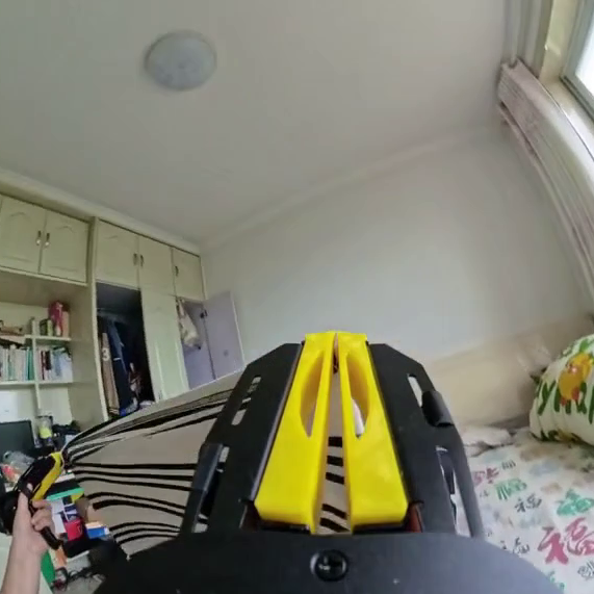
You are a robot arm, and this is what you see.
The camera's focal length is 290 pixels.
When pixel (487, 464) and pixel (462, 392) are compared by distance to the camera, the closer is pixel (487, 464).
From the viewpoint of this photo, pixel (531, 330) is 1.95 m away.
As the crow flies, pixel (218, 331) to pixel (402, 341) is 2.11 m.
